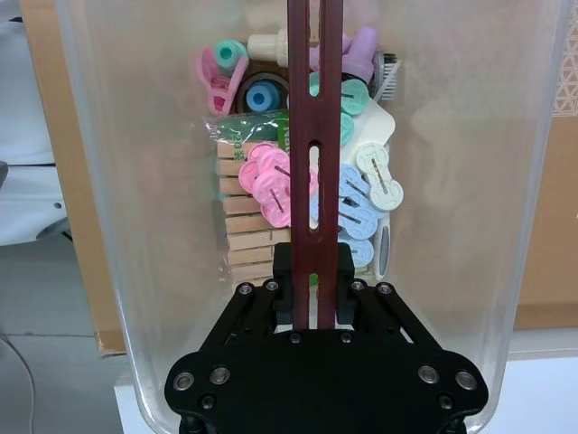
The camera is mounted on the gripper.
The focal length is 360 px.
the spot at (65, 398) depth estimate (inches) = 39.1
greater camera distance (the spot at (321, 249), the spot at (358, 362)) = spot at (321, 249)
d_depth(the spot at (84, 371), the spot at (294, 398)) (inches) = 34.1
Distance (the spot at (294, 398), the spot at (569, 101)) (inches) = 13.8
